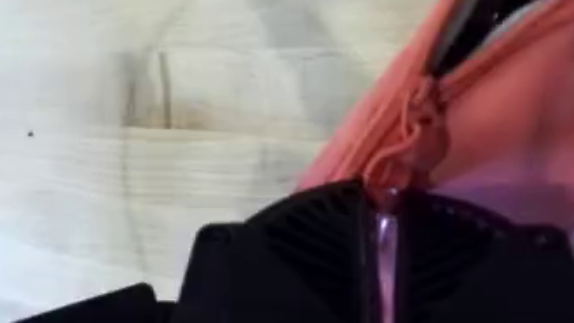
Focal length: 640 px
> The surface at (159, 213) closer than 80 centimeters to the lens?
Yes
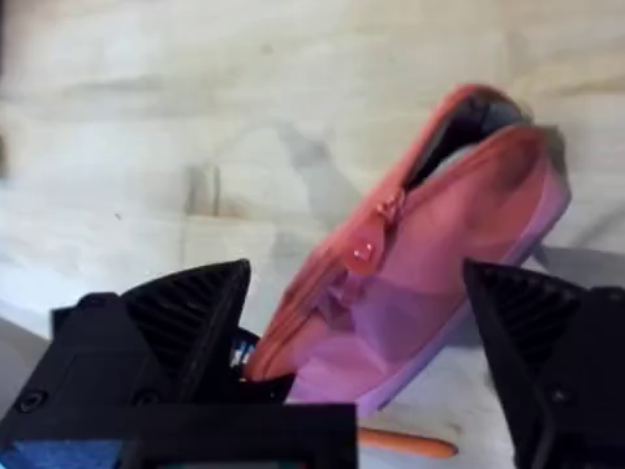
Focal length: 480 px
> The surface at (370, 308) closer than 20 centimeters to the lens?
No
